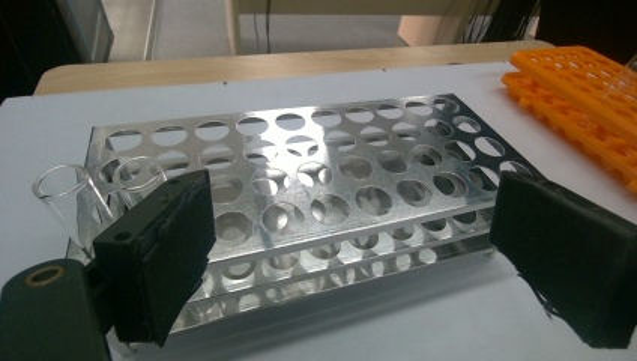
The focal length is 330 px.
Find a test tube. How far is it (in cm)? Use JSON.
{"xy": [138, 176], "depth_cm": 15.8}
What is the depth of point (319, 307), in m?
0.197
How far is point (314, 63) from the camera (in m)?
0.450
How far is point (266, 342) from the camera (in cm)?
18.1
